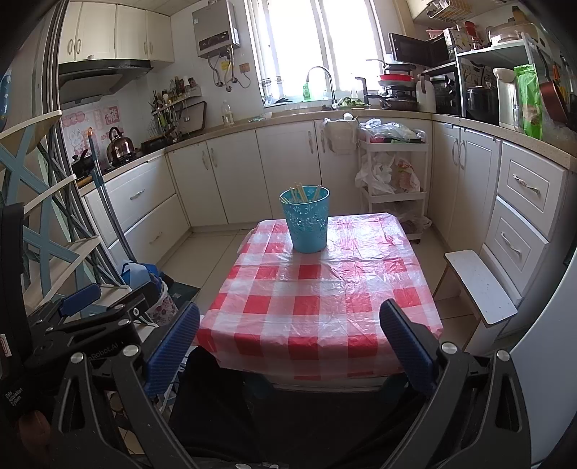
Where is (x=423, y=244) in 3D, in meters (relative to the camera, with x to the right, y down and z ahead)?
(0.822, 0.017, 1.189)

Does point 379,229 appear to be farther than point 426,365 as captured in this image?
Yes

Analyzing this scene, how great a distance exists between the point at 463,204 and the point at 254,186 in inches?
50.49

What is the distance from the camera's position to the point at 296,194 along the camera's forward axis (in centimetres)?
63.8

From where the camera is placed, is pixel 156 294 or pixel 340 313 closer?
pixel 156 294

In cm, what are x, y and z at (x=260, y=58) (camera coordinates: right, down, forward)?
(-25.1, -157.2, 140.8)

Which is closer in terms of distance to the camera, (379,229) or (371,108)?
(379,229)

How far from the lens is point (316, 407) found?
0.59 m

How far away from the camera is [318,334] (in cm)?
39.1

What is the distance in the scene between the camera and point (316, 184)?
1.39 m

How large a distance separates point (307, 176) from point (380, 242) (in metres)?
0.88

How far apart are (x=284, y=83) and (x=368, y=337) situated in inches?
75.69

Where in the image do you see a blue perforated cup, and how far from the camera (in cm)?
(307,219), 56.0 cm

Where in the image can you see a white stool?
(479, 284)

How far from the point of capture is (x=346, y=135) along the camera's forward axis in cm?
105.7

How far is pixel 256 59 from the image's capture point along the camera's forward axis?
1381mm

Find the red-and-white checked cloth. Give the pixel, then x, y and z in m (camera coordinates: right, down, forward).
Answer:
(324, 288), at (0.079, 0.108, 0.497)

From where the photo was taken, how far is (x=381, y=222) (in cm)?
69.6

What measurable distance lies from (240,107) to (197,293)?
4.979 ft

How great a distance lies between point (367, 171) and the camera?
106.4 centimetres
